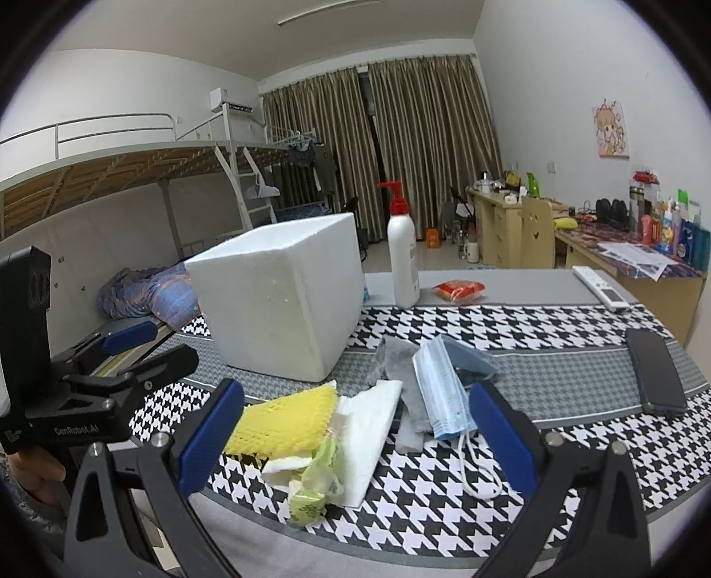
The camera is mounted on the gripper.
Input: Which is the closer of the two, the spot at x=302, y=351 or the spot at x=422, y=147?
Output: The spot at x=302, y=351 sits closer.
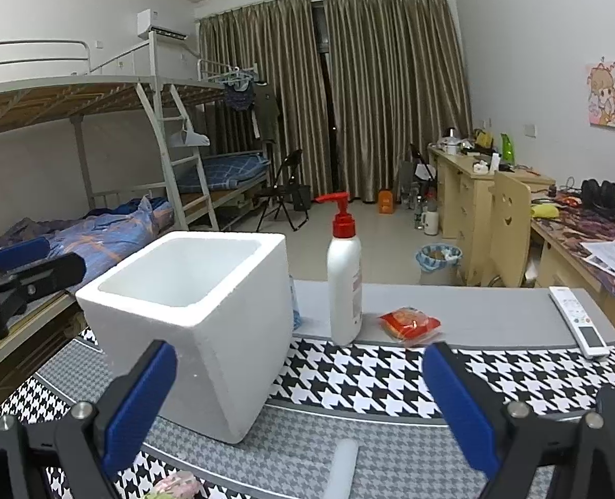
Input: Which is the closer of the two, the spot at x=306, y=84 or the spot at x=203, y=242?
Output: The spot at x=203, y=242 sits closer.
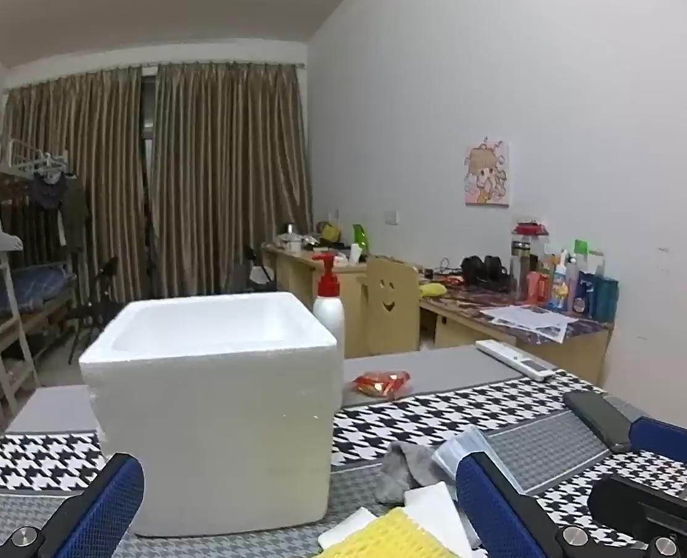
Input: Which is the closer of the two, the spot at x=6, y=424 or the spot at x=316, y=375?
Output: The spot at x=316, y=375 sits closer.
